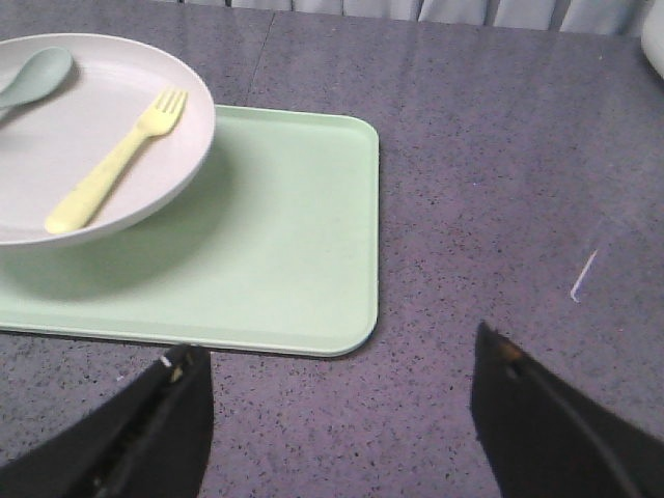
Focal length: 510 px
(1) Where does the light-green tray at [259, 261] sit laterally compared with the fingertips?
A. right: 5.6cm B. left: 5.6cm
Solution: B. left: 5.6cm
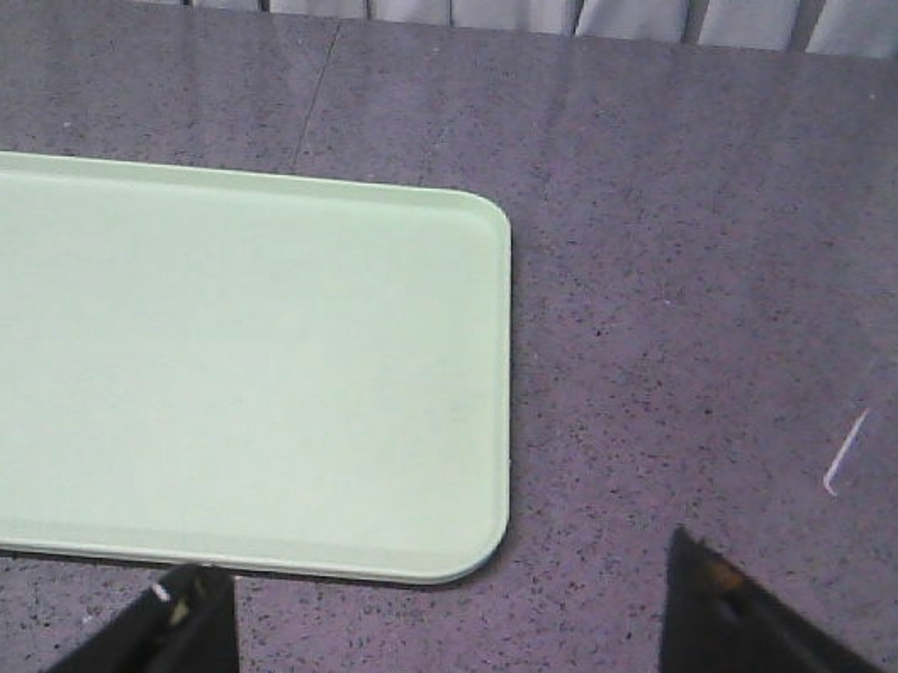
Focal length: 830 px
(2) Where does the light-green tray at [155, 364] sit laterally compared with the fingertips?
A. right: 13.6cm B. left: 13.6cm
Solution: B. left: 13.6cm
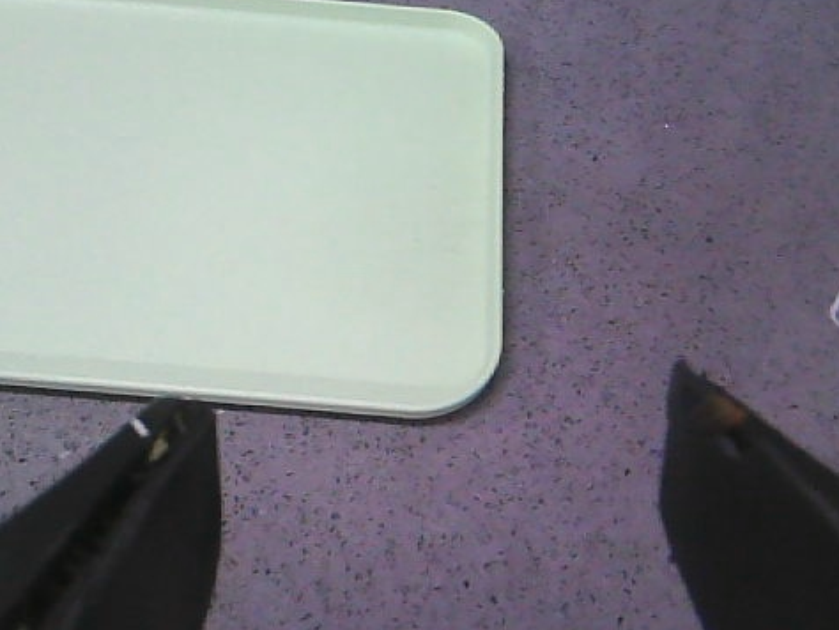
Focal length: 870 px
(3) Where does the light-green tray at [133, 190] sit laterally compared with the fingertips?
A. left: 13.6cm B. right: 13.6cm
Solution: A. left: 13.6cm
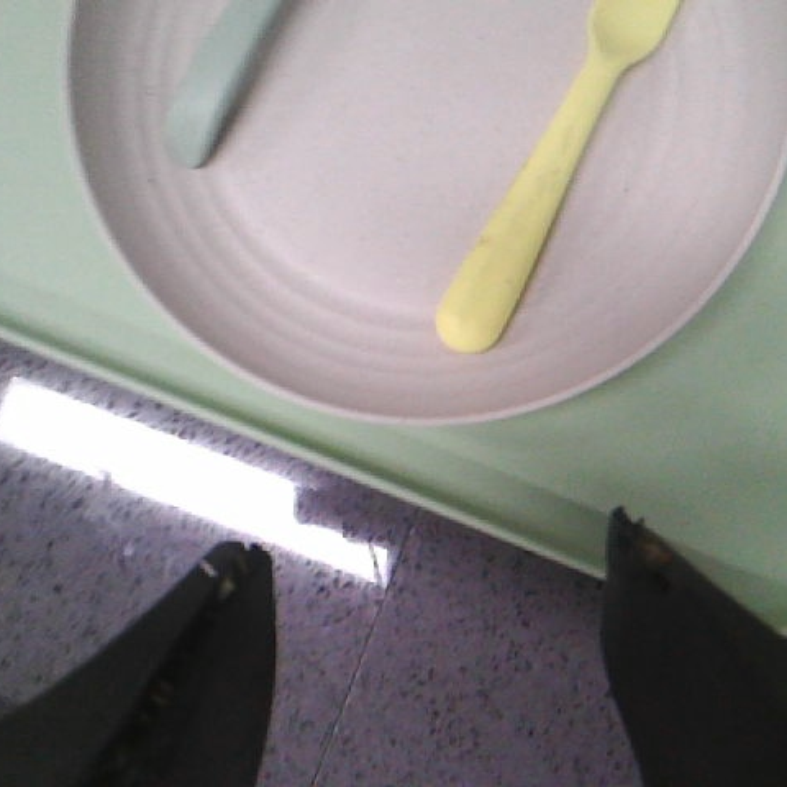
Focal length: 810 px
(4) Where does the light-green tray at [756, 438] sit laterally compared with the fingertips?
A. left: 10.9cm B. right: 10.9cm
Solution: B. right: 10.9cm
